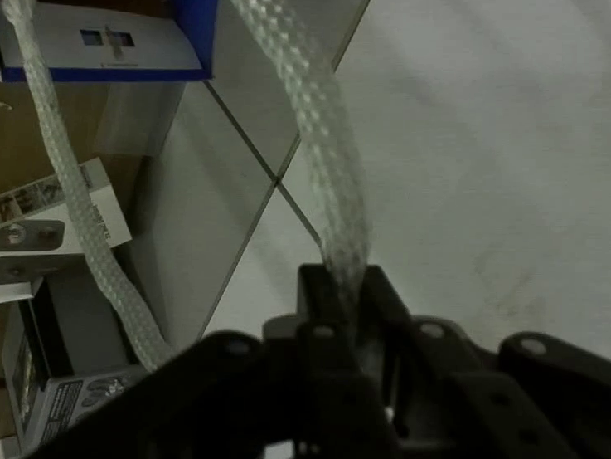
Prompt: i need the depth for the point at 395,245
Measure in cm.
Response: 49.1

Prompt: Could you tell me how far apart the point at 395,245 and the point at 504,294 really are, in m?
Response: 0.098

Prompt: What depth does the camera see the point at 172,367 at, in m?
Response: 0.111

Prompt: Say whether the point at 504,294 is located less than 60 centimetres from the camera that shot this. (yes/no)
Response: yes

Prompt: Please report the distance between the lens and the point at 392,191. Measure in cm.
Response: 49.2

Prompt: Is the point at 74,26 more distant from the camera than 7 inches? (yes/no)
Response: yes

